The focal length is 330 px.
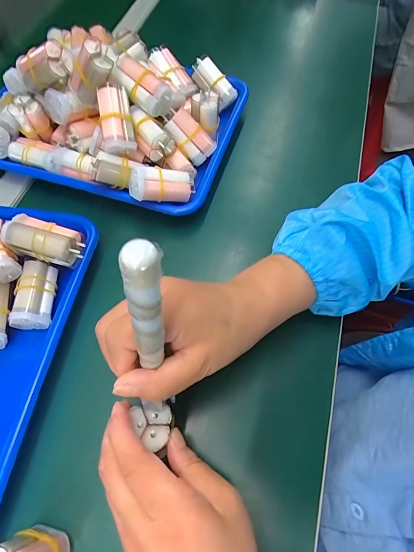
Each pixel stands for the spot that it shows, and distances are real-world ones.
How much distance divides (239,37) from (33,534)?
0.836 metres

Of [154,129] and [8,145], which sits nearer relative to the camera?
[154,129]

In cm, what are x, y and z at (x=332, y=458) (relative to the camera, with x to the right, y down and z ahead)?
(11.9, 17.3, 31.3)

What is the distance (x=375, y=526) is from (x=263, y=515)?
3.59 inches

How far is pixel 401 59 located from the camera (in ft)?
3.068

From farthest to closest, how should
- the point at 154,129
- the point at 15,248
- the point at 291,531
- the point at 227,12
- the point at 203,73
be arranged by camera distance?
1. the point at 227,12
2. the point at 203,73
3. the point at 154,129
4. the point at 15,248
5. the point at 291,531

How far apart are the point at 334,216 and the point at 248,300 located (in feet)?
0.332

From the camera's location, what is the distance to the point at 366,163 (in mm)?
1268

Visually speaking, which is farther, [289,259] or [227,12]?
[227,12]

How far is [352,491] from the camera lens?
28.8 centimetres

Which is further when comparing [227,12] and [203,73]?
[227,12]

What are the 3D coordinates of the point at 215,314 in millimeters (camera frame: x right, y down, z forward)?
(6, 26, 219)

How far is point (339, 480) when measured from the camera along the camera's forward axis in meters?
0.300

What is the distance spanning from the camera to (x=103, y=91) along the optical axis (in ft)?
1.132

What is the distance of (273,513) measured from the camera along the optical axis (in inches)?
11.01

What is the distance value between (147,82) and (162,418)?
0.337 metres

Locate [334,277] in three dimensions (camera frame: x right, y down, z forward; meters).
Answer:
(0.104, 0.001, 0.268)

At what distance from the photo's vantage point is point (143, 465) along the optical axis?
20.1 cm

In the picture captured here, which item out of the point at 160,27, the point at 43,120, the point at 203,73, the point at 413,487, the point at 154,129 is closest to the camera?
the point at 413,487

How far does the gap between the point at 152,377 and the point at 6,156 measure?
0.355m

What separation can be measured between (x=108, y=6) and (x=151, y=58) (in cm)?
83.6

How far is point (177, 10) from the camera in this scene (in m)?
0.759

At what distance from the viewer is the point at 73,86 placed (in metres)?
0.369
